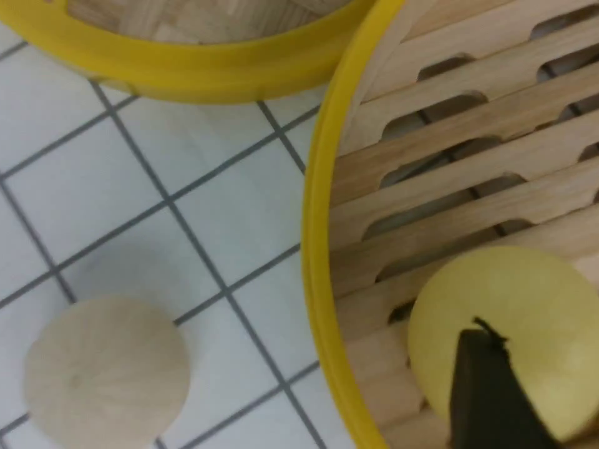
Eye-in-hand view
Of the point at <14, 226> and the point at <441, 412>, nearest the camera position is the point at <441, 412>.
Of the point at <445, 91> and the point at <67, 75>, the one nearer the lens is the point at <445, 91>.
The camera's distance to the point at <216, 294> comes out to 197 mm.
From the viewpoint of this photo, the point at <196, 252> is 199 mm away.
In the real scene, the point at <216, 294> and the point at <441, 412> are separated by 90 mm, point to point.
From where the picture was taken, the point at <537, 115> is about 170 mm away.
